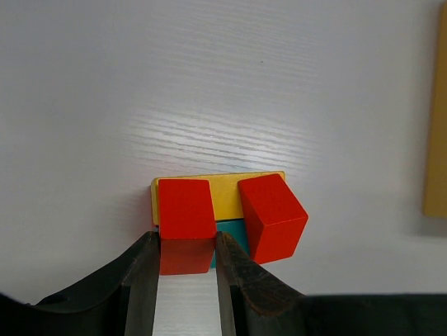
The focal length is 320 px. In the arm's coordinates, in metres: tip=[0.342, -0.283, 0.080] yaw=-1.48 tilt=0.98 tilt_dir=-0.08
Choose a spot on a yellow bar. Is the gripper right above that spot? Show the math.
Yellow bar: pixel (222, 190)
Going straight down, the gripper lands at: (186, 237)
Error right in the picture: about 0.024 m
Error up in the picture: about 0.024 m
Picture right, in the arm's axes = (cos(yaw), sin(yaw)) = (cos(-1.48), sin(-1.48)) = (0.091, -0.996)
Picture up, in the arm's axes = (-sin(yaw), cos(yaw)) = (0.996, 0.091)
Move = error right * picture right + error up * picture up = 0.024 * (0.091, -0.996) + 0.024 * (0.996, 0.091) = (0.026, -0.022) m
Goal = tip + move = (0.342, -0.283) + (0.026, -0.022) = (0.368, -0.305) m
Length of the move = sqrt(0.026^2 + (-0.022)^2) = 0.034 m
Lined up (within 0.02 m)? 0.034 >= 0.02, so no
